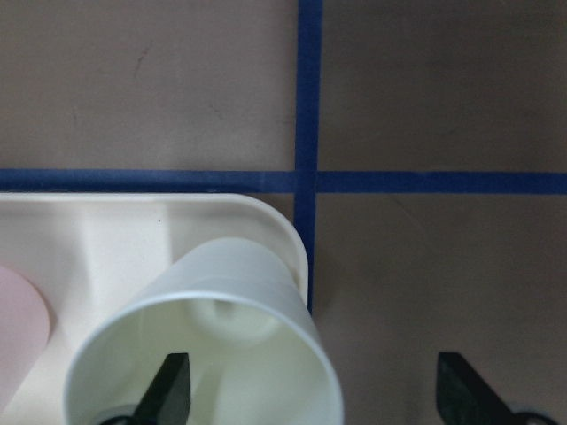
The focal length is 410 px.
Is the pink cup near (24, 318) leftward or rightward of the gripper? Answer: left
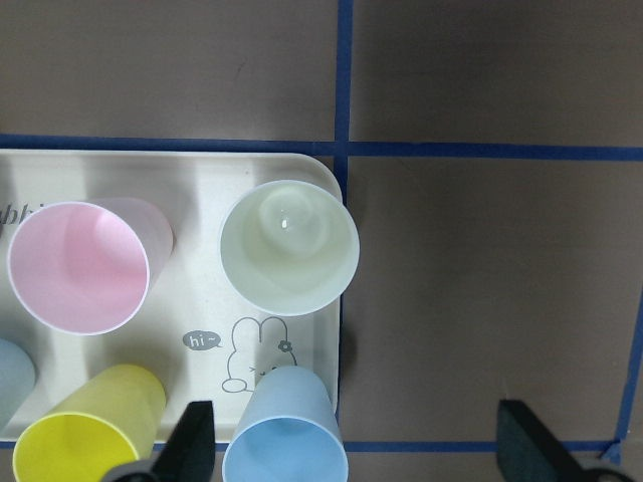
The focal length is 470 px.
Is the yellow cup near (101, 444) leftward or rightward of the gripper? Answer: left
